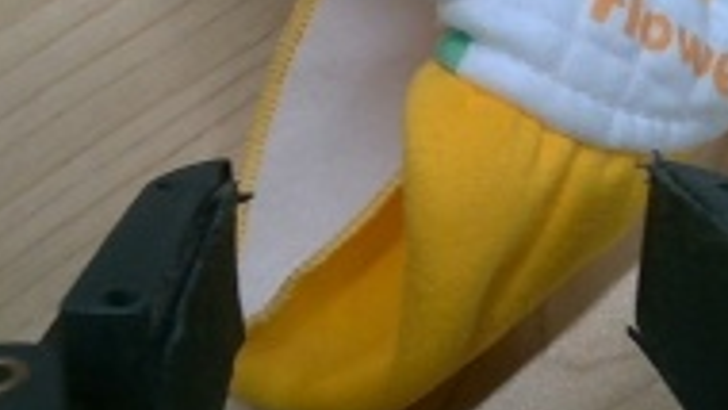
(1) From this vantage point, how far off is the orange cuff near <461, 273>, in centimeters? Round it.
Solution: Looking through the camera, the orange cuff near <461, 273> is about 10cm away.
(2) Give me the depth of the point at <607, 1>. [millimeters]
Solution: The estimated depth of the point at <607, 1> from the camera is 107mm.
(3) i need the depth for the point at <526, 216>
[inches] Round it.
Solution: Along the camera's viewing axis, the point at <526, 216> is 4in out.
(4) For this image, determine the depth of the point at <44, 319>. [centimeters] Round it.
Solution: The estimated depth of the point at <44, 319> from the camera is 13cm.
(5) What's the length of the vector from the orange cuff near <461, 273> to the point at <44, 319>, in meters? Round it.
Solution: The orange cuff near <461, 273> and the point at <44, 319> are 0.07m apart.
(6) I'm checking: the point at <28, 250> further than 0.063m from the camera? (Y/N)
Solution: Y
